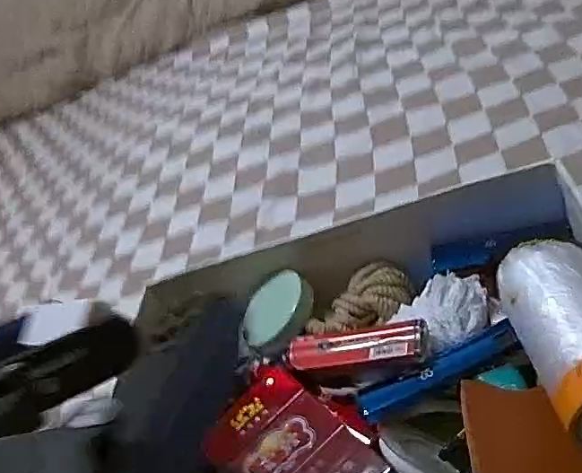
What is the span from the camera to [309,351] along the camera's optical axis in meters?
0.270

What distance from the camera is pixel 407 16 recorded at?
729 mm

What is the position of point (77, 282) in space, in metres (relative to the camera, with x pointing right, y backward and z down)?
(-0.249, -0.610, 0.058)

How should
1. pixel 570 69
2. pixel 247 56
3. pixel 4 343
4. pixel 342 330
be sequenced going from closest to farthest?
1. pixel 4 343
2. pixel 342 330
3. pixel 570 69
4. pixel 247 56

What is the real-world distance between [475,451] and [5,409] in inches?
6.05

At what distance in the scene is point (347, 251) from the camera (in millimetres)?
317

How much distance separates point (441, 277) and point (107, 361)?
0.582ft

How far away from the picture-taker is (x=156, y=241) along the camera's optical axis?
0.589m

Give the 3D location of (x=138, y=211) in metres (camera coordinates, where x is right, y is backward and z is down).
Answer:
(-0.185, -0.653, -0.025)

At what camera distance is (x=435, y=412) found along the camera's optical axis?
0.235 m

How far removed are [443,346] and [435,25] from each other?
0.547 metres

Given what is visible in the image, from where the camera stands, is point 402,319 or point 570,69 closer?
point 402,319

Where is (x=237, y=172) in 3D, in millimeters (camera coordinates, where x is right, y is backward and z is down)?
(-61, -617, -69)

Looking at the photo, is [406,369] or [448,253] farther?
[448,253]

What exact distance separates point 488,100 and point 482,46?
11.5 centimetres

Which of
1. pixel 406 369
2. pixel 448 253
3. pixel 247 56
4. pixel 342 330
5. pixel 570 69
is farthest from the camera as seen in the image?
pixel 247 56

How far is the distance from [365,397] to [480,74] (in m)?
0.426

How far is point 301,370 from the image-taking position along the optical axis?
267mm

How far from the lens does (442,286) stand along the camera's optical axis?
0.277 metres

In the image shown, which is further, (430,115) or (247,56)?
(247,56)

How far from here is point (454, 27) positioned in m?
0.652

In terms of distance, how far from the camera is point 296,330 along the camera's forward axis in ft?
0.977

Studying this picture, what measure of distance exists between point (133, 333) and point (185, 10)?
956 mm
